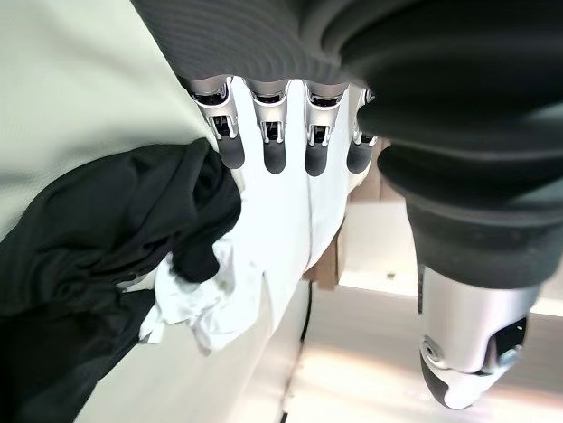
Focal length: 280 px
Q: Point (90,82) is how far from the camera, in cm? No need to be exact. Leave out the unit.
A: 28
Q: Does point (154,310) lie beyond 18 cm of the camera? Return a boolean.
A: True
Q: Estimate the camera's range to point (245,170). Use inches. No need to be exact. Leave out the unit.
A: 21
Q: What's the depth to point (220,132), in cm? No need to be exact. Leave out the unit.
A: 15
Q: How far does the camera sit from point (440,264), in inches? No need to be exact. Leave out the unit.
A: 3
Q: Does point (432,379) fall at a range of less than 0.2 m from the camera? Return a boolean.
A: True
